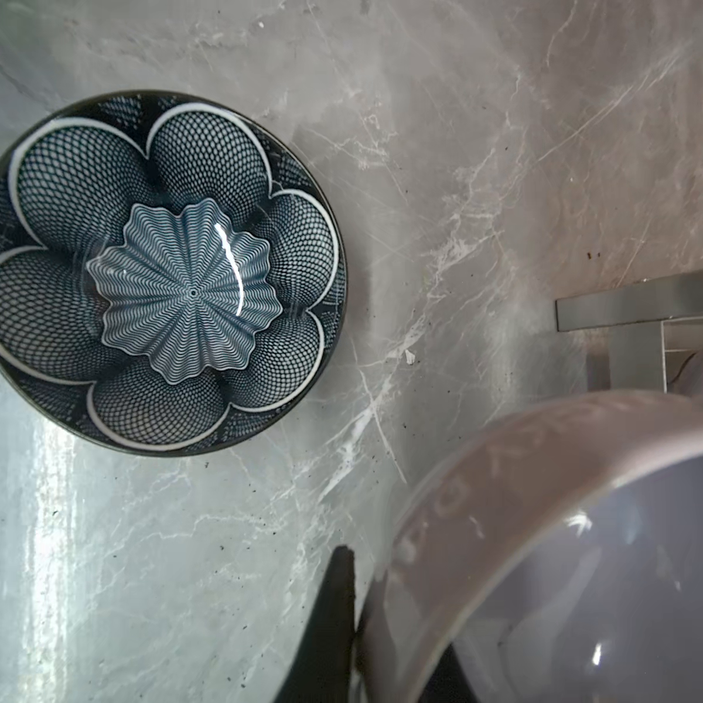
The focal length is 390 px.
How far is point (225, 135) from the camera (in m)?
0.146
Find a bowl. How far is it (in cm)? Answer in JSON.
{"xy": [155, 255], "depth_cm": 16.8}
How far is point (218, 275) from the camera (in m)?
0.178
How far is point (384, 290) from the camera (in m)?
0.222
